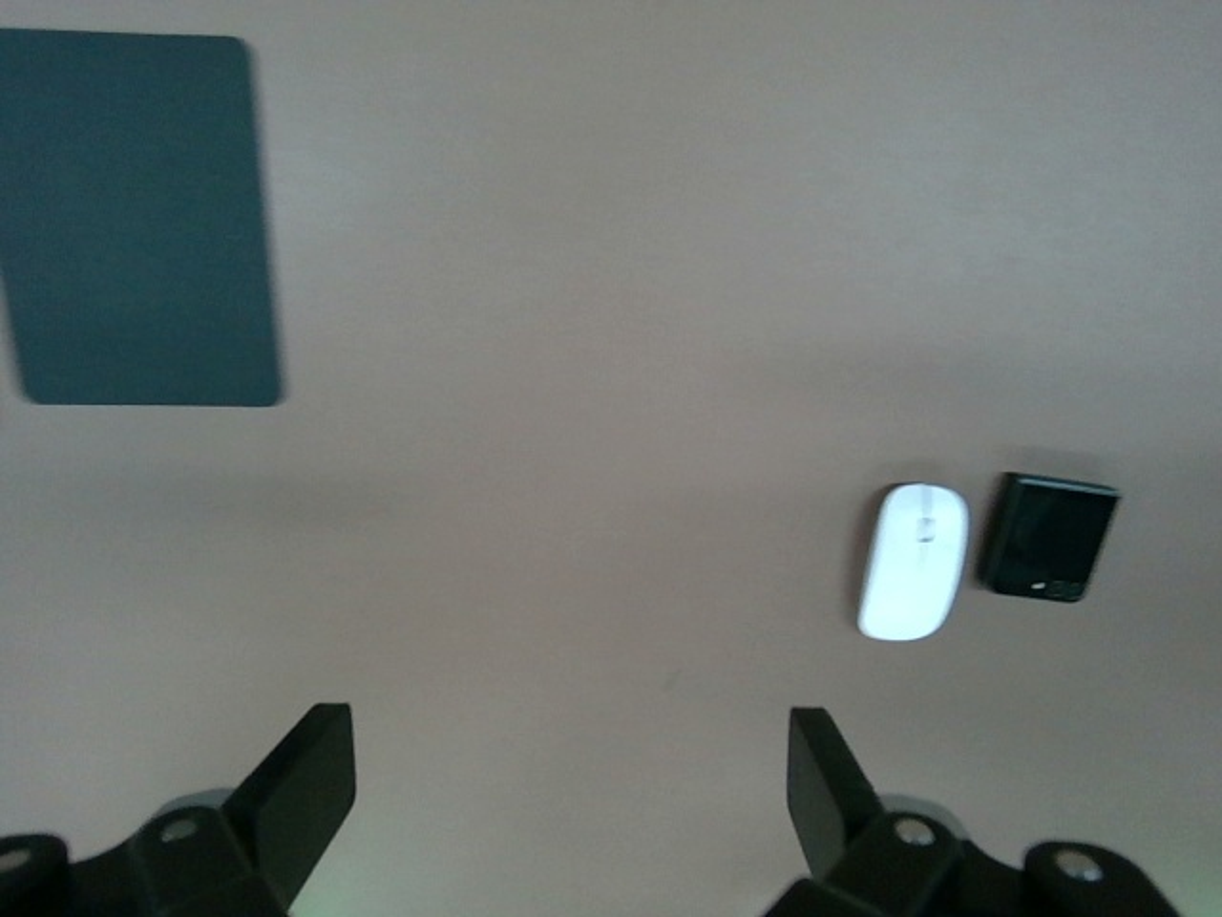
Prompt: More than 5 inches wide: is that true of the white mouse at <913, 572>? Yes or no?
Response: no

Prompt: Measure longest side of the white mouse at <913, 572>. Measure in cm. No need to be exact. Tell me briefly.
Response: The estimated length of the white mouse at <913, 572> is 11 centimeters.

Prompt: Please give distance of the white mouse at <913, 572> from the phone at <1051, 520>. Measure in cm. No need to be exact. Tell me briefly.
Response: The white mouse at <913, 572> and the phone at <1051, 520> sit about 10 centimeters from each other.

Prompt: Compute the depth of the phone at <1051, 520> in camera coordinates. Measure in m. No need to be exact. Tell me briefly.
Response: The depth of the phone at <1051, 520> is 0.49 meters.

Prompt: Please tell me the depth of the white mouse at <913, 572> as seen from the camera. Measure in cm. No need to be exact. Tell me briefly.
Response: The distance from the camera to the white mouse at <913, 572> is 48 centimeters.

